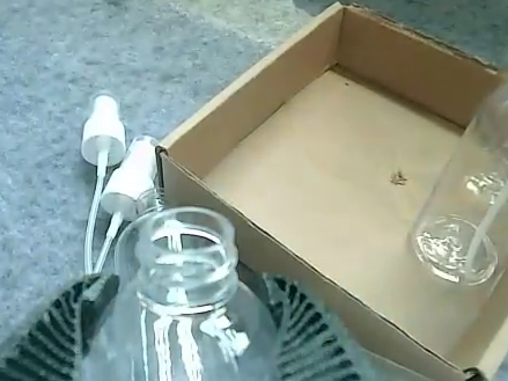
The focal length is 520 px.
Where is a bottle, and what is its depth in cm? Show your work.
Position in the image: (183, 351)
Edges: (98, 332), (274, 332)
Size in pixels = 274 − 98 = 176 px
Real size ≈ 3.6 cm
Distance from the camera = focal length × real size ÷ size in pixels = 520 × 3.6 ÷ 176 = 10.6 cm
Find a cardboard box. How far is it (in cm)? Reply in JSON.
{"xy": [322, 152], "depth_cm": 28.2}
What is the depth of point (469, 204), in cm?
21.7
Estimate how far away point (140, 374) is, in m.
0.100
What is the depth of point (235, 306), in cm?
10.5
